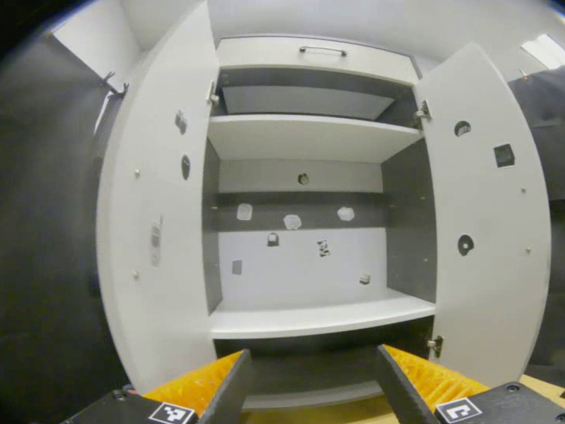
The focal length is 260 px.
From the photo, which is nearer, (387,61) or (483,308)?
(483,308)

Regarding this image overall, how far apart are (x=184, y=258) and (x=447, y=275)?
0.446 meters

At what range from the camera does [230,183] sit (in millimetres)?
654

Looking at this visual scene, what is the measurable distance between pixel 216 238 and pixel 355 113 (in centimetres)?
55.5

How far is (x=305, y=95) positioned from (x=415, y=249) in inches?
20.12

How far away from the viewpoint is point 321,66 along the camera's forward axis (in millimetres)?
452

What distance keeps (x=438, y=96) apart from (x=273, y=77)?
0.353m

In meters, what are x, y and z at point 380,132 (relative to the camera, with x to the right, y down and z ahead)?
(0.203, -0.201, 0.488)

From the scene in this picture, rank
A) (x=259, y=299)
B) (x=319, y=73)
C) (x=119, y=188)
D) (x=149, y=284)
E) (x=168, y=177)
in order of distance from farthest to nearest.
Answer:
1. (x=259, y=299)
2. (x=319, y=73)
3. (x=168, y=177)
4. (x=149, y=284)
5. (x=119, y=188)

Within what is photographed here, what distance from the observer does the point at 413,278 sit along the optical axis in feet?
1.682

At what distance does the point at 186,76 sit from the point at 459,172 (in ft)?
1.512

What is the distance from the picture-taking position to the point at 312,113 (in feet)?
2.245

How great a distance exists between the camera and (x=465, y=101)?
1.027 feet

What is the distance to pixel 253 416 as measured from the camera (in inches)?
16.06

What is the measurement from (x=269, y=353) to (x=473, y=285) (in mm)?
534

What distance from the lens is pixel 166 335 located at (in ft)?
0.663

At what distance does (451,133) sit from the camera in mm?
367

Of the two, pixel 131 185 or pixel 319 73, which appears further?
pixel 319 73

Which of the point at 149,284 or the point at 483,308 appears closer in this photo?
the point at 149,284

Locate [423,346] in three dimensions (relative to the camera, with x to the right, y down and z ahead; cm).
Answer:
(30.6, 33.5, 41.2)

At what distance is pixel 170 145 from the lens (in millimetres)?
257

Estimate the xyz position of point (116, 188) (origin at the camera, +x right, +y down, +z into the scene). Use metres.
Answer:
(-0.123, -0.024, 0.155)

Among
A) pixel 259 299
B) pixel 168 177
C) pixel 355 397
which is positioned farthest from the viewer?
pixel 259 299
